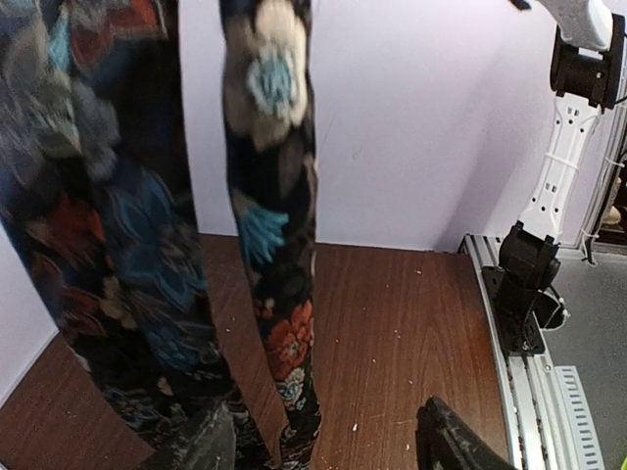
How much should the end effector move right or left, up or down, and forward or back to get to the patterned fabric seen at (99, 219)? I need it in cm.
left: 5.4 centimetres; up: 6.5 centimetres; back: 0.1 centimetres
